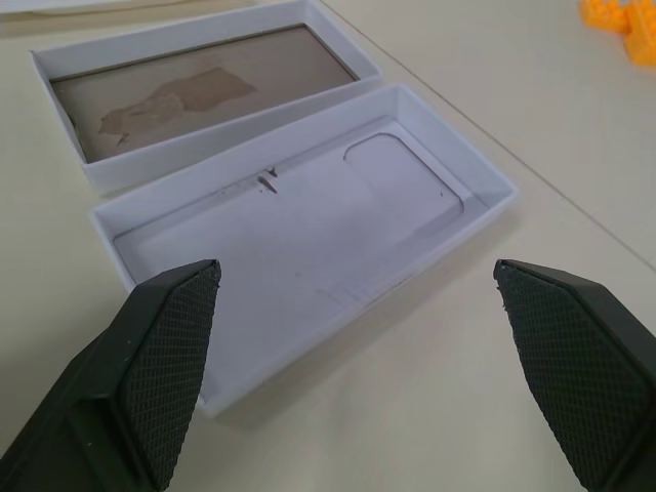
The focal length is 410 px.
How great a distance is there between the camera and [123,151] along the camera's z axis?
0.689 feet

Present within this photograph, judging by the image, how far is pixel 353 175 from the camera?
0.222 m

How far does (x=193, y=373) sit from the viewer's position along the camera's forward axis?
0.081m

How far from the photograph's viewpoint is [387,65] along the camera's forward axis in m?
0.277

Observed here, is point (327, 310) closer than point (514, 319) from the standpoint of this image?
No

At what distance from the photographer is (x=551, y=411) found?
0.079 metres

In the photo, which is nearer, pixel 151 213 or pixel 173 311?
pixel 173 311

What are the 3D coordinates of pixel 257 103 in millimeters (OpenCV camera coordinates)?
(-39, -85, 242)

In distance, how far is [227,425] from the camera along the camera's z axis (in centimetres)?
14.6

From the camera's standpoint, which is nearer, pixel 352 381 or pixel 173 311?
pixel 173 311

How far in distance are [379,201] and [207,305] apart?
0.139 metres

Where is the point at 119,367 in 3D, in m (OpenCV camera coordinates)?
(-0.030, 0.018, 0.059)

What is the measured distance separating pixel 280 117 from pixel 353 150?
45 mm

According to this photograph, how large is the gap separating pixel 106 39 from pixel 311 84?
0.400ft

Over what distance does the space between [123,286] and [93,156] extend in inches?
3.08

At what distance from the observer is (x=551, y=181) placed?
0.238 metres

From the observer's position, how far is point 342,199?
213 millimetres
